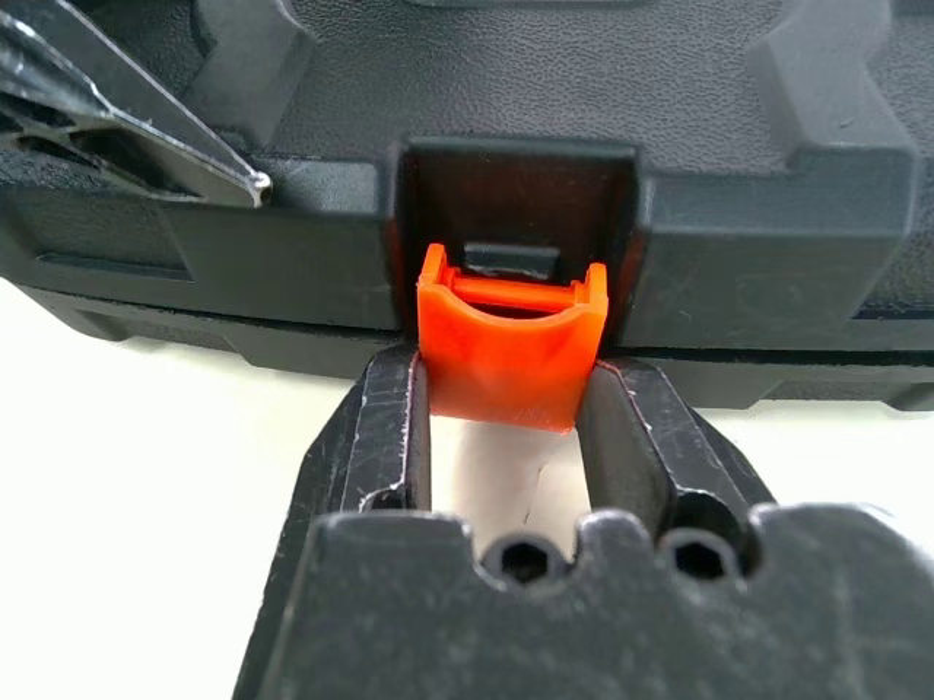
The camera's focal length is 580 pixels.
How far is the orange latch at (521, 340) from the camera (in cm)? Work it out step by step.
True size ≈ 2.6 cm
Endpoints: (420, 328), (596, 349)
Size in the image = √((596 - 420)² + (349 - 328)²) = 177 px
Distance = focal length × true size / size in the image = 580 × 2.6 / 177 = 8.5 cm
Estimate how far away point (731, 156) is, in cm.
7.7
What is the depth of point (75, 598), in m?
0.109
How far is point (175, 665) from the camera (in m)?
0.103
